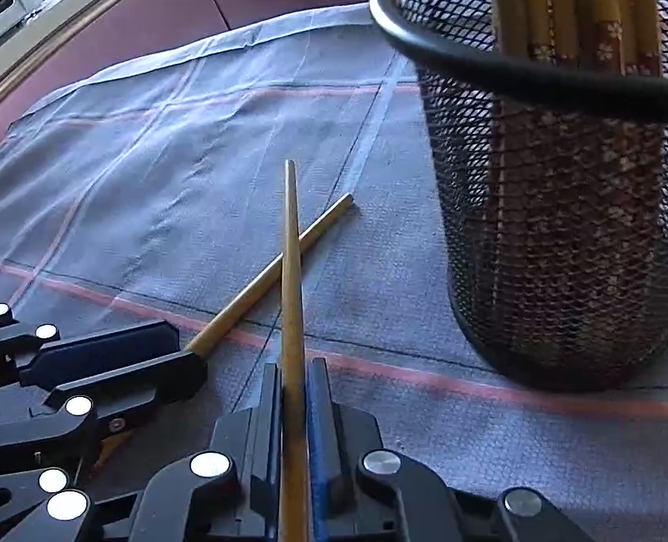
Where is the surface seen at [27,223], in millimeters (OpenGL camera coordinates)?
(-206, 32, -258)

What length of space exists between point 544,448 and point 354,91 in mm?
194

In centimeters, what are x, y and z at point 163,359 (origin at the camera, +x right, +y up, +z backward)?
(-5.3, -2.8, -13.5)

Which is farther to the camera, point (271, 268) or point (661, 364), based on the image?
point (271, 268)

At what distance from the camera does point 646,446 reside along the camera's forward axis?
9.3cm

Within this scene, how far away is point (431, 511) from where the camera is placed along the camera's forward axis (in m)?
0.069

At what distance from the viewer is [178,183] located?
8.81 inches

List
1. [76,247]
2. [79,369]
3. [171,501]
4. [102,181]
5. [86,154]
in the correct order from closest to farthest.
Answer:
[171,501]
[79,369]
[76,247]
[102,181]
[86,154]

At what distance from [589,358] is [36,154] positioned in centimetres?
39.8

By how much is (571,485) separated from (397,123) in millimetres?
165

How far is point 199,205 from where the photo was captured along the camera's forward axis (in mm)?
208

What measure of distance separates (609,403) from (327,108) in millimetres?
188

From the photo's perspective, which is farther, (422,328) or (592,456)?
(422,328)

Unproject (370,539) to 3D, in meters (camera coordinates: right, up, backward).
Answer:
(0.007, -0.046, -0.069)

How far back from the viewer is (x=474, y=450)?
110 millimetres

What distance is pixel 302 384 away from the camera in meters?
0.120

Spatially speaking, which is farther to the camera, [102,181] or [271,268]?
[102,181]

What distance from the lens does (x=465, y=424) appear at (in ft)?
0.381

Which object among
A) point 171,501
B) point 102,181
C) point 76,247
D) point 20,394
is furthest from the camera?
point 102,181

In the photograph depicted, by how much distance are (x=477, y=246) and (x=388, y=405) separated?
0.051 metres

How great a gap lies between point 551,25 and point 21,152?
40.1 cm

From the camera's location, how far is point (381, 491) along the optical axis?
77mm

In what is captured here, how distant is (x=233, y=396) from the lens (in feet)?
0.466
